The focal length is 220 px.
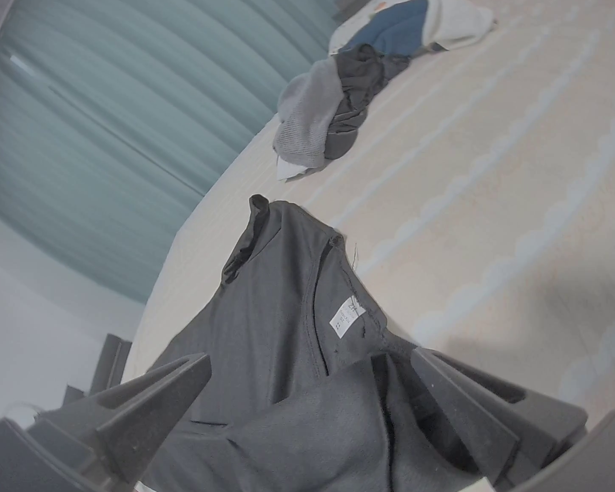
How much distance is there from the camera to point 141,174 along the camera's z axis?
1.359 meters

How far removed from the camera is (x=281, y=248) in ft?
0.913

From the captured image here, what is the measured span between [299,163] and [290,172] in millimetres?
37

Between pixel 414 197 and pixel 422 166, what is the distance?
4.0cm

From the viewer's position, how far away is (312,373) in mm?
169

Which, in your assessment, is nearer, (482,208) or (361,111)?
(482,208)

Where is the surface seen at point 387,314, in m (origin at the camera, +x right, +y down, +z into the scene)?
(0.060, 0.051, 0.156)

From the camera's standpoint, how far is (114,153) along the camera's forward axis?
1.195 m

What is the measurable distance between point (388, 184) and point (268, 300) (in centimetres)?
19.1

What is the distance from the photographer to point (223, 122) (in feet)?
4.308

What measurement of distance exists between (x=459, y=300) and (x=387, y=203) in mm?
118

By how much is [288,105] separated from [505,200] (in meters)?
0.364

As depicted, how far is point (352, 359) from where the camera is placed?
15.1 cm

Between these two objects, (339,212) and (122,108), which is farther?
(122,108)

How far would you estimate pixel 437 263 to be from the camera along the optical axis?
0.483 feet

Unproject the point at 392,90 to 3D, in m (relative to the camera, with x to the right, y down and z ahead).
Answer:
(0.150, -0.274, 0.325)

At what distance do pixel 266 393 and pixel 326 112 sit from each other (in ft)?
1.271

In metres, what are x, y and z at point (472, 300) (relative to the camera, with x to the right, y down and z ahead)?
(0.104, 0.034, 0.117)

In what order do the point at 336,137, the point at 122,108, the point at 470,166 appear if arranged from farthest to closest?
1. the point at 122,108
2. the point at 336,137
3. the point at 470,166

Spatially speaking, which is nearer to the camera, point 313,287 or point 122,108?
point 313,287

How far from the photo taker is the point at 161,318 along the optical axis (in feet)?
2.053

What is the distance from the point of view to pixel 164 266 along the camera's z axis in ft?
3.754

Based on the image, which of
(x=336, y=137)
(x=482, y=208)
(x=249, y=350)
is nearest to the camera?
(x=482, y=208)
